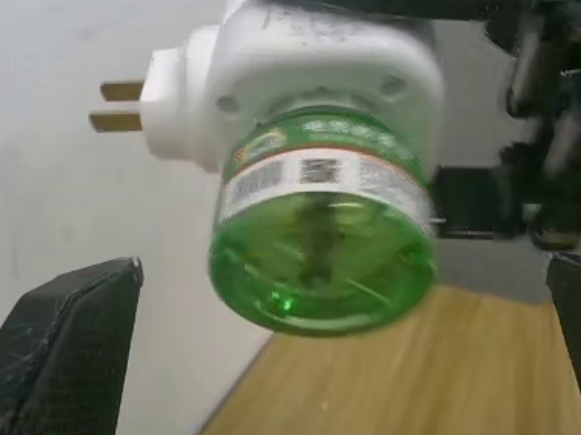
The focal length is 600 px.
Quick one: depth of the green bottle seen at (320, 262) in centimeters? Just the number. 10.3
How far should the jaws open to grab the green bottle seen at (320, 262) in centimeters? Just the number. 3.5
